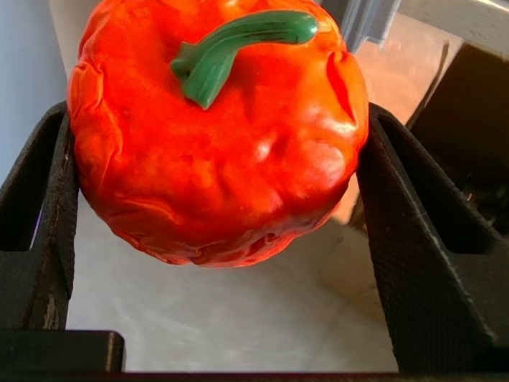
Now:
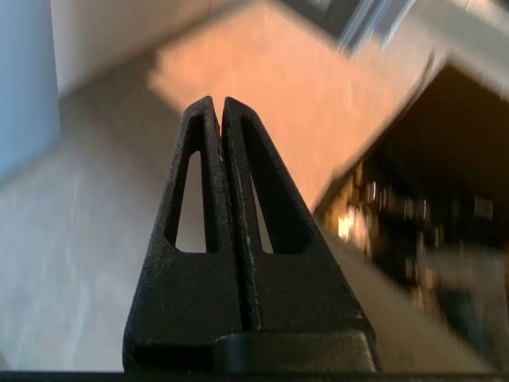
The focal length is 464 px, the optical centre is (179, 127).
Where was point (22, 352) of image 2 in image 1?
out of view
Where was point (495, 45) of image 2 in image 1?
[493, 28]
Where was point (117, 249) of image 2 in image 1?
[163, 287]
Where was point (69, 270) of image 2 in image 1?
[119, 315]
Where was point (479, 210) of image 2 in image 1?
out of view
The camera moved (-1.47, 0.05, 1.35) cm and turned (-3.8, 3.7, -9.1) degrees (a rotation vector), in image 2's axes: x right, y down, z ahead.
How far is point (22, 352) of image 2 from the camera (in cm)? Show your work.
Same point in image 1: out of view, so can't triangulate
Depth by eye ≈ 95.2 cm
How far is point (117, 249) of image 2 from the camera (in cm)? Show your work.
Same point in image 1: (163, 287)
Lens distortion: small
Corrected for the turn = (163, 287) rotated by (3.8, -3.7, 9.1) degrees = (111, 247)
Disparity in x = 111 − 117 = -6 px, too small to triangulate
Depth by eye ≈ 110.9 cm
